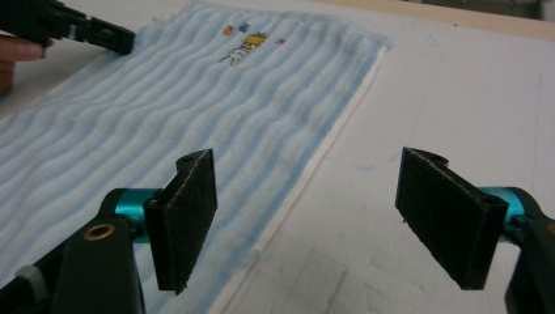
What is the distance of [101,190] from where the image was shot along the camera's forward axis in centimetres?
19.1

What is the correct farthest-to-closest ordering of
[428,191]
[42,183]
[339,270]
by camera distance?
[42,183] → [339,270] → [428,191]

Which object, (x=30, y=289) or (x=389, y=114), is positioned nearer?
(x=30, y=289)

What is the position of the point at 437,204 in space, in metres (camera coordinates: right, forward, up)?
(0.046, 0.081, -0.014)

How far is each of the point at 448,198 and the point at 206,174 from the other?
7.4 centimetres

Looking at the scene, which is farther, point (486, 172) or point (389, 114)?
point (389, 114)

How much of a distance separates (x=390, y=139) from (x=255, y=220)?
107mm

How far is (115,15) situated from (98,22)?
0.119 meters

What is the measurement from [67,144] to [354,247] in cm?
22.7

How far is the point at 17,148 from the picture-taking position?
22.7cm

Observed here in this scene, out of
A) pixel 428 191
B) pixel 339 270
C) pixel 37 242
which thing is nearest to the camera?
pixel 428 191

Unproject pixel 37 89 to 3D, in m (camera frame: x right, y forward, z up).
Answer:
(-0.235, 0.276, 0.066)

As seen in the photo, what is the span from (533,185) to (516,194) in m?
0.128

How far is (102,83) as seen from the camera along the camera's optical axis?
0.272m

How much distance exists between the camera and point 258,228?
165mm

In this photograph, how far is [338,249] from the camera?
0.153 metres

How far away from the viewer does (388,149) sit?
0.190 metres

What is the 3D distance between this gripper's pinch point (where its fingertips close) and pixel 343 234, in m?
0.065

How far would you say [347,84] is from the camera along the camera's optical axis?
235 millimetres

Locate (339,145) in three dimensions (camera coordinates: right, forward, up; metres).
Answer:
(0.043, 0.196, 0.007)

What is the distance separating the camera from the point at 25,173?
0.209 m

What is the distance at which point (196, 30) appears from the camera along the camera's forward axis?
1.042 feet

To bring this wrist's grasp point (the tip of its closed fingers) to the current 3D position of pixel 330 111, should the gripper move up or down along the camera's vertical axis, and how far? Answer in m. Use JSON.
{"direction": "up", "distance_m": 0.041}

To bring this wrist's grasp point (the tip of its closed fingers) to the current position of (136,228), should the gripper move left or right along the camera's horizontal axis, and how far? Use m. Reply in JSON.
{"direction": "left", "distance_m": 0.045}

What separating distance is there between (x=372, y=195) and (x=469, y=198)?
103 millimetres

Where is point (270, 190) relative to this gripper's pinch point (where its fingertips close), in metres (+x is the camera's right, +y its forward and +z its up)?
(-0.013, 0.068, -0.015)
